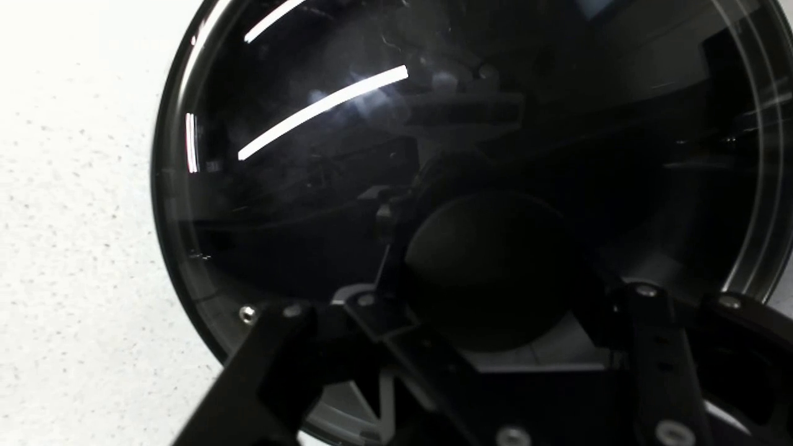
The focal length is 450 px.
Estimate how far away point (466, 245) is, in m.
0.14
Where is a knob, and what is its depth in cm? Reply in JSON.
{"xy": [489, 273], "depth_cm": 14.4}
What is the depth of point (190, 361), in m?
0.30
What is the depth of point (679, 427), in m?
0.07
